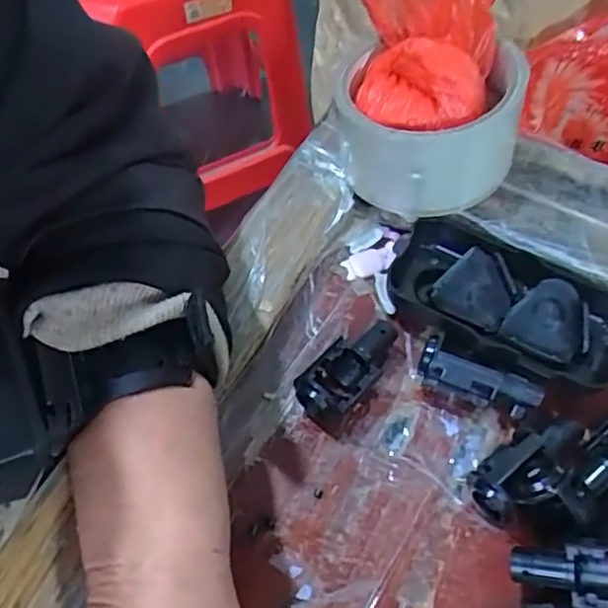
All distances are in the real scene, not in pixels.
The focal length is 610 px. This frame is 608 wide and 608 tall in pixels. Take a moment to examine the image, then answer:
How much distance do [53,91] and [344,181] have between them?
153 millimetres

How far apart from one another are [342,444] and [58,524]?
12.0cm

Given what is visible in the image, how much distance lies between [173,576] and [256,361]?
0.118m

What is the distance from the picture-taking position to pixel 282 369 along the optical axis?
28.9 cm

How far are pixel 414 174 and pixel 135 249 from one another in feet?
0.408

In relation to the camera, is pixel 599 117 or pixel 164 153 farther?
pixel 599 117

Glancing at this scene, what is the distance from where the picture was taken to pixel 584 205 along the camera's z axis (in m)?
0.298

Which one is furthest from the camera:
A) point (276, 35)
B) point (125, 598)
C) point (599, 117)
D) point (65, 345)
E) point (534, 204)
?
point (276, 35)

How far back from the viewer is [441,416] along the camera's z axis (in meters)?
0.276

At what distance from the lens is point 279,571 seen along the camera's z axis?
0.243 m

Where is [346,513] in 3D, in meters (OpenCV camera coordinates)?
(0.018, 0.088, 0.257)

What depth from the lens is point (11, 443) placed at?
7.41 inches

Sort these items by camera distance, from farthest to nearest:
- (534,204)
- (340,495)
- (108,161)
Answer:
(534,204)
(340,495)
(108,161)

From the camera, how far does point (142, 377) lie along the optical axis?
20.9cm

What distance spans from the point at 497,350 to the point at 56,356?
0.588 feet

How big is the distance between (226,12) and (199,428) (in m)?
0.834

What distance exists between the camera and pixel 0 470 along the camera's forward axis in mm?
190

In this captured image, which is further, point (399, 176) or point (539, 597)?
point (399, 176)

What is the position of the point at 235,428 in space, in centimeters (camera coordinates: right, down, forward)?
(-3.1, 5.7, 27.7)

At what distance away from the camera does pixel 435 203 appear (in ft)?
0.959

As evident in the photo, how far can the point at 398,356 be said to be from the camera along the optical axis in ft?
0.955

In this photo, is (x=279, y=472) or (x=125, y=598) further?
(x=279, y=472)

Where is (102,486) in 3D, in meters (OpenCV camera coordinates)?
(-0.065, 0.059, 0.199)
